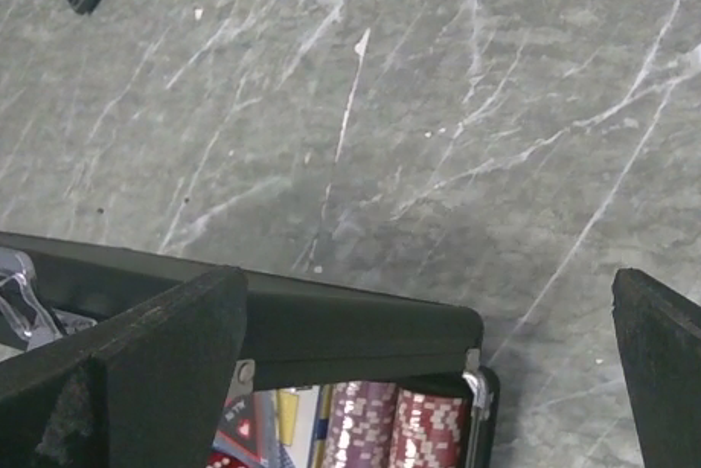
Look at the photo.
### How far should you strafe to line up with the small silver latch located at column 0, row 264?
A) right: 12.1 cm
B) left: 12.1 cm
B

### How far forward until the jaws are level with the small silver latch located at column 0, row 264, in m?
0.022 m

